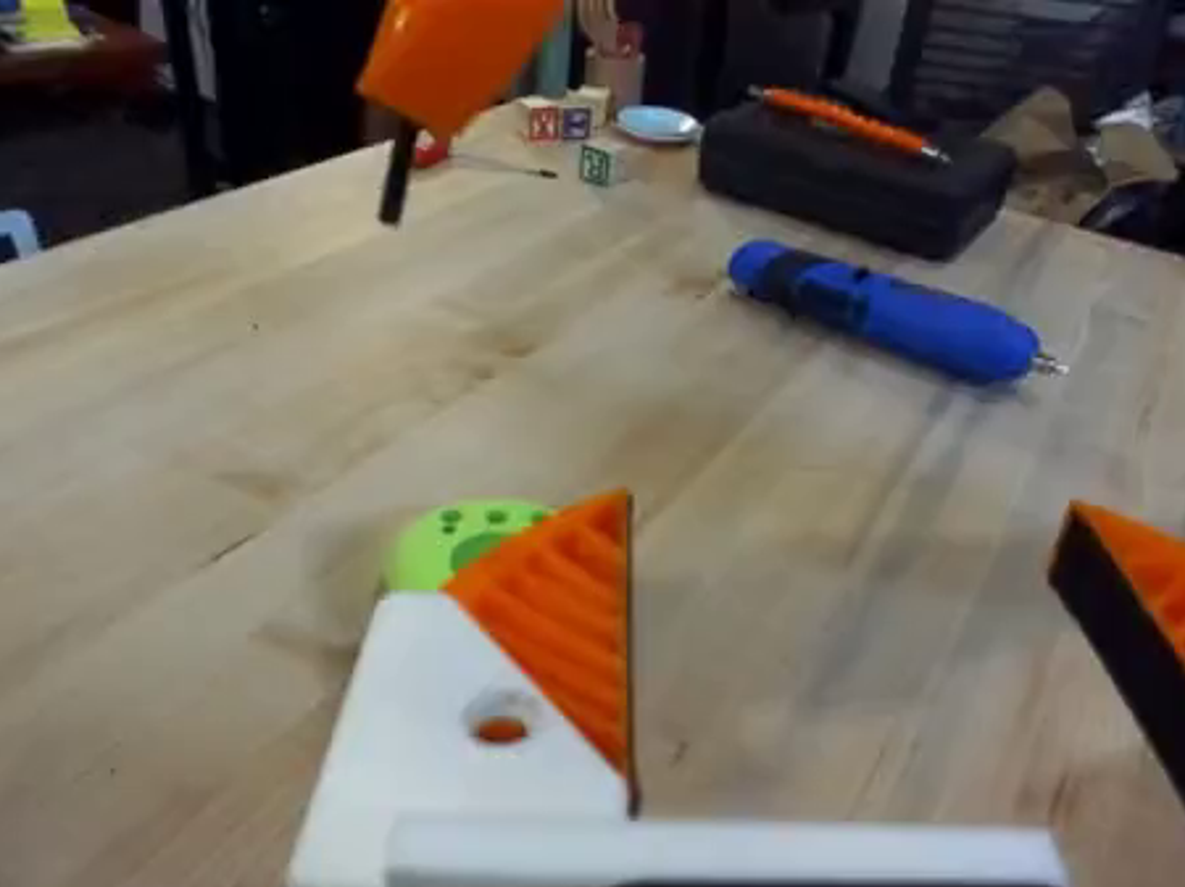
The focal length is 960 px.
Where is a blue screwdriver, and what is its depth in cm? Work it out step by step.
Pixel: (946, 330)
Edges: (736, 253), (1060, 372)
Size in the image = sqrt((1060 - 736)^2 + (372 - 253)^2) = 345 px
Physical size: about 22.9 cm
Distance = focal length * physical size / size in the image = 960 * 22.9 / 345 = 63.7 cm
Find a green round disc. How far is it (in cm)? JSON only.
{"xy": [454, 535], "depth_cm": 40.7}
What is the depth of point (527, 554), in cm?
14.8
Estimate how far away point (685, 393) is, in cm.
56.1
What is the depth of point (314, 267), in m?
0.65
